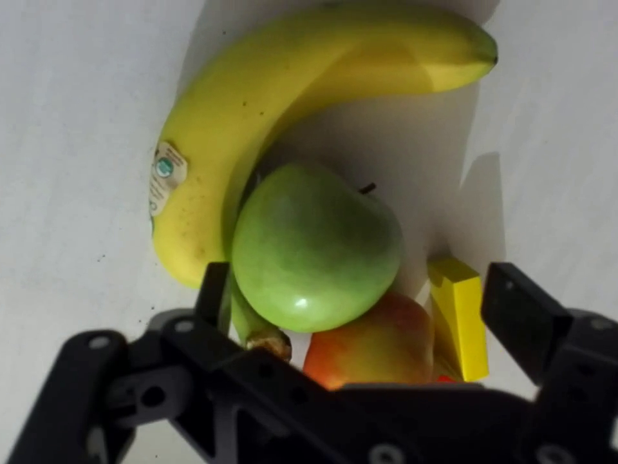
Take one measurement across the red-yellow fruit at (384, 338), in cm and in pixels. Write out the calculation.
Real size ≈ 5.6 cm
Edges: (310, 343), (434, 335)
Size in the image = √((434 - 310)² + (343 - 335)²) = 124 px
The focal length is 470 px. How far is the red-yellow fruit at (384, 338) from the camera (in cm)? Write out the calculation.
Depth = focal length × real size / size in the image = 470 × 5.6 / 124 = 21.2 cm
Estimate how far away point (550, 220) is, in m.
0.26
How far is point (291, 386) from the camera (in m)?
0.09
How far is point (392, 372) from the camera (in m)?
0.20
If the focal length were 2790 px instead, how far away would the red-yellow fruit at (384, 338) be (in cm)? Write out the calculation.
Depth = focal length × real size / size in the image = 2790 × 5.6 / 124 = 126.0 cm
